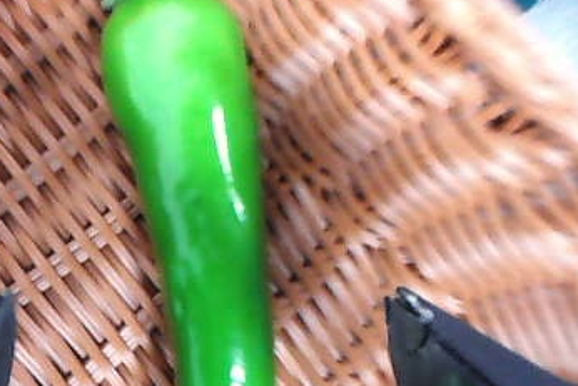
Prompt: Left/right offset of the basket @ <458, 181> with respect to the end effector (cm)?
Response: 5.4 centimeters to the right

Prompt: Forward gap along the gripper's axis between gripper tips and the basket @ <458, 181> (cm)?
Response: about 4.8 centimeters

